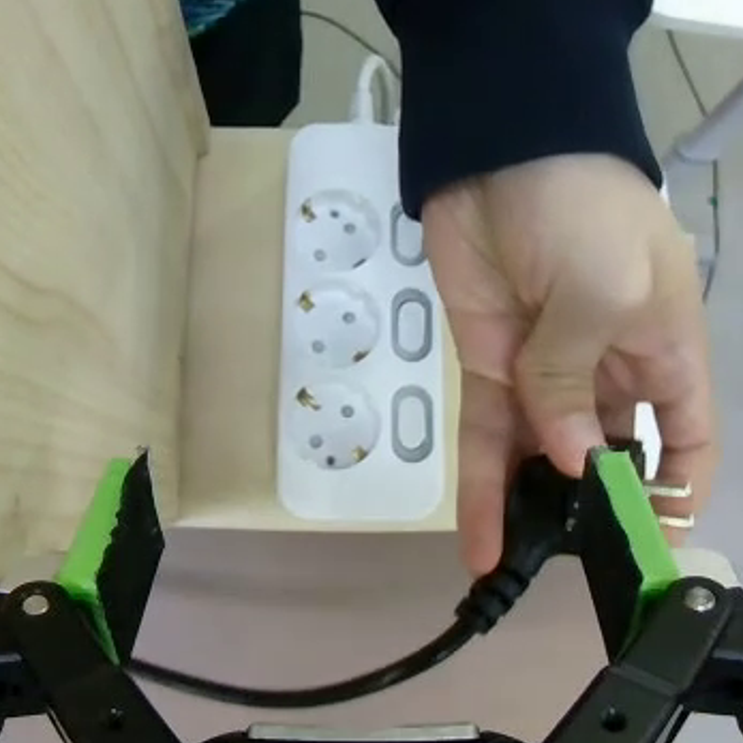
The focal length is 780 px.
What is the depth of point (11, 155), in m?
0.147
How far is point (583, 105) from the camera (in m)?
0.217
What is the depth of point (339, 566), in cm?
38.4
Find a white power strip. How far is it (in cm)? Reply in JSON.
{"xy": [362, 427], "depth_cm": 31.5}
